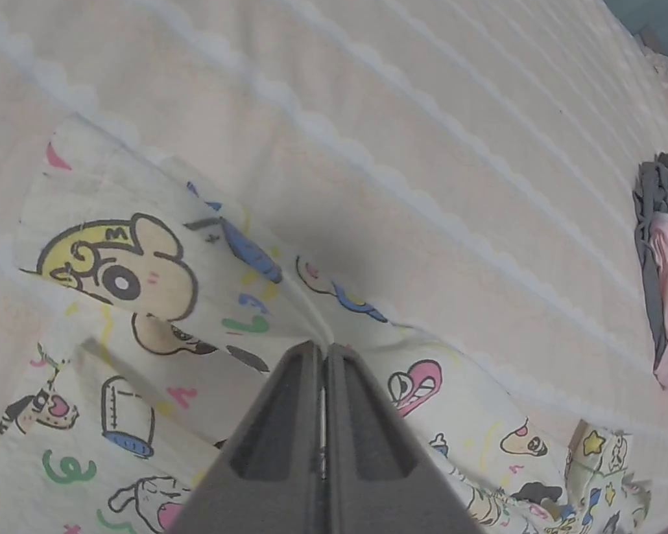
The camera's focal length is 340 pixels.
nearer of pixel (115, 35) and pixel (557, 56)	pixel (115, 35)
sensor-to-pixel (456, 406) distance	0.183 meters
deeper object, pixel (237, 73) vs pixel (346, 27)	pixel (346, 27)
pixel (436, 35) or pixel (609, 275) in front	pixel (436, 35)
